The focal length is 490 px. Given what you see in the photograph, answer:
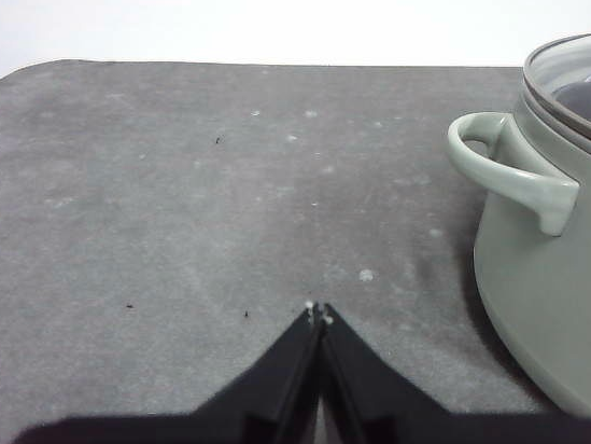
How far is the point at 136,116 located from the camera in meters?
0.568

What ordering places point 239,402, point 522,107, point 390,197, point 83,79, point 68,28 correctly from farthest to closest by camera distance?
point 68,28, point 83,79, point 390,197, point 522,107, point 239,402

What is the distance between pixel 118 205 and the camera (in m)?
0.406

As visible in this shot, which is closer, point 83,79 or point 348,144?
point 348,144

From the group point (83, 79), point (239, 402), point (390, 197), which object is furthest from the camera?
point (83, 79)

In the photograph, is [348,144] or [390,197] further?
[348,144]

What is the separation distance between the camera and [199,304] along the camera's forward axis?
0.306 meters

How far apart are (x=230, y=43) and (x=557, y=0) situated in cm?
46.7

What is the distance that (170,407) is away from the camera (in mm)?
246

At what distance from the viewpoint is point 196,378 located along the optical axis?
26.0 centimetres

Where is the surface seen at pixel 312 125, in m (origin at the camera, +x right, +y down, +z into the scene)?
(0.019, -0.107, 0.540)

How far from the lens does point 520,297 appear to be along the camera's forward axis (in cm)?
23.6

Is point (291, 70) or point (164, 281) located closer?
point (164, 281)

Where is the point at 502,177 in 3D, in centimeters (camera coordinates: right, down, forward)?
(8.6, -1.9, 20.0)

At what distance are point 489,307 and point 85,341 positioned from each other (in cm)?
22.8

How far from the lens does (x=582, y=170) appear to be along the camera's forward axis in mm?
184

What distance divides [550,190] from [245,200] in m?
0.260

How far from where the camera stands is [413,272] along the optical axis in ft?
1.073

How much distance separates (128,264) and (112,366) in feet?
0.290

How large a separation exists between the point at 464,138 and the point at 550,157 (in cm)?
4.3

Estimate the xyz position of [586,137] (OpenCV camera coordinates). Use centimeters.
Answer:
(11.1, -3.2, 18.3)

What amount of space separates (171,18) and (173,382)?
60.7 cm

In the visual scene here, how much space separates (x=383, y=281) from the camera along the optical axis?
0.320 m
